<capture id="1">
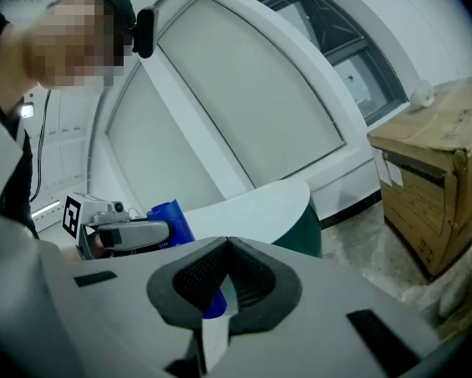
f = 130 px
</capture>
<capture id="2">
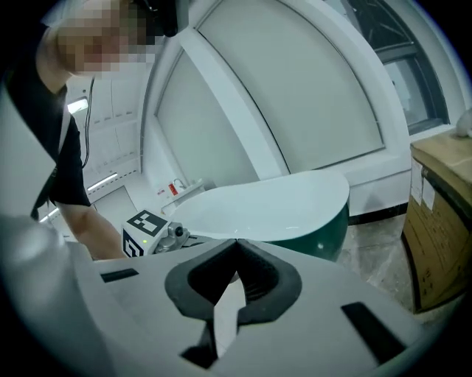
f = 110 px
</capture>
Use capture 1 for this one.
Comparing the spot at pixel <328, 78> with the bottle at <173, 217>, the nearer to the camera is the bottle at <173, 217>.
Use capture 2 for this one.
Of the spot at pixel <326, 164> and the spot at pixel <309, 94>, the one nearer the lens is the spot at pixel <309, 94>.
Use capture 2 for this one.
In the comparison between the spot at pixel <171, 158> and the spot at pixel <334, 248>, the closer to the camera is the spot at pixel <334, 248>.
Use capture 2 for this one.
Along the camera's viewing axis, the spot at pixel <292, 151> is eighty-four centimetres out.
